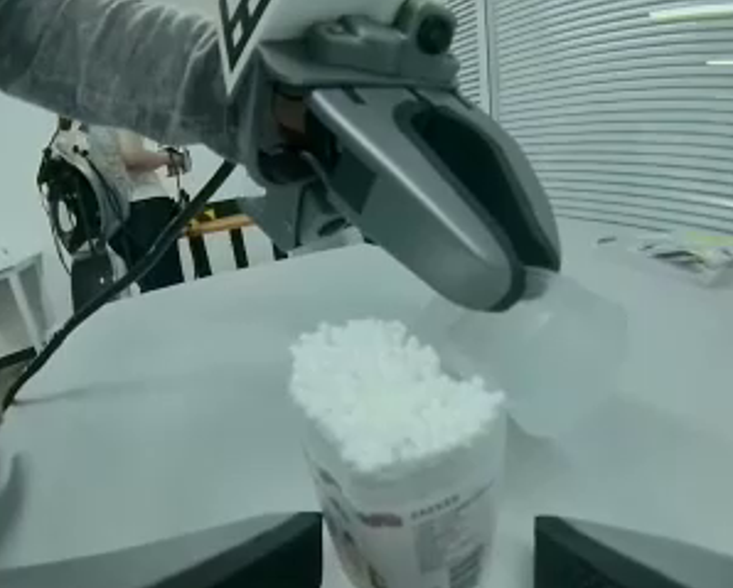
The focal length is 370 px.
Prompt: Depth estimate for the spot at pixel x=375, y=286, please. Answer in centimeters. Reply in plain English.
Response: In camera coordinates, the spot at pixel x=375, y=286 has a depth of 44 cm.

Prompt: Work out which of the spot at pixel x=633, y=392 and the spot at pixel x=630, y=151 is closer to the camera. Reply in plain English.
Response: Measured from the camera, the closer of the spot at pixel x=633, y=392 and the spot at pixel x=630, y=151 is the spot at pixel x=633, y=392.

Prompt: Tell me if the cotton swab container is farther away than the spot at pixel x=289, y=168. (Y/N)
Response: N

